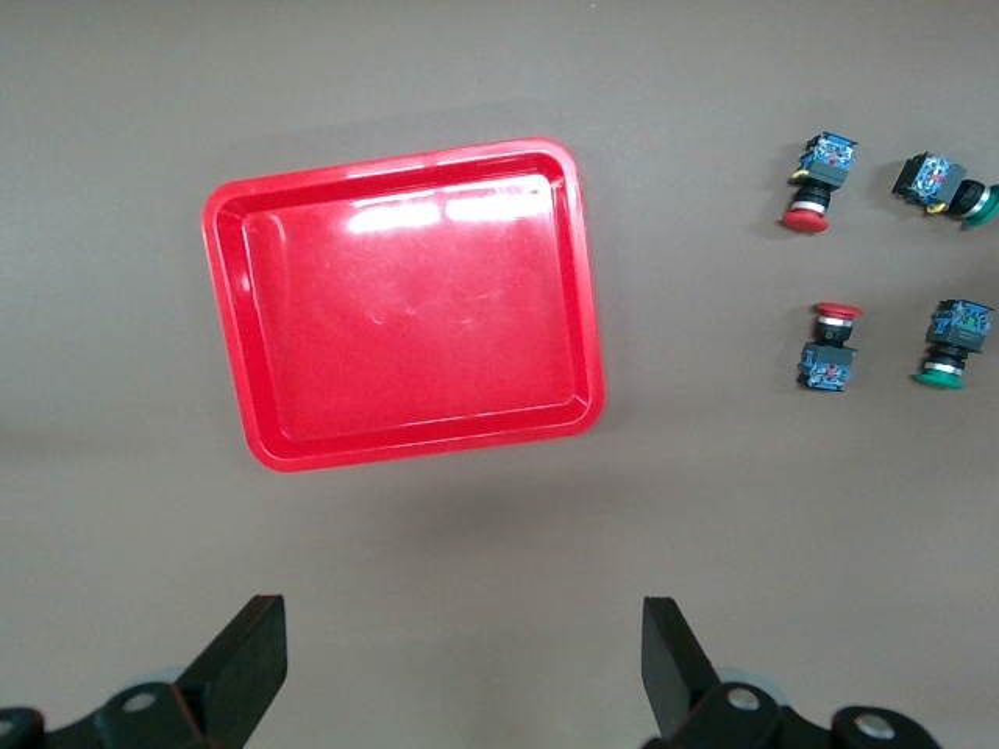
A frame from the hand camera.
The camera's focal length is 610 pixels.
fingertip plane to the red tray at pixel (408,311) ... 16 in
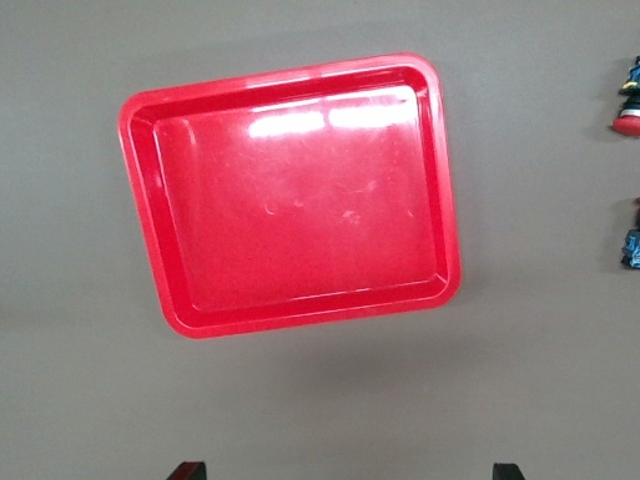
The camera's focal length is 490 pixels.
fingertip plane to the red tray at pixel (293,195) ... 15 in
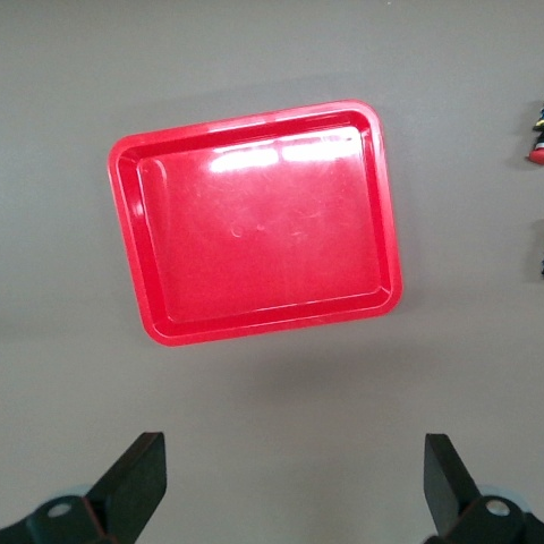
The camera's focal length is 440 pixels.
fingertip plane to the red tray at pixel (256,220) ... 16 in
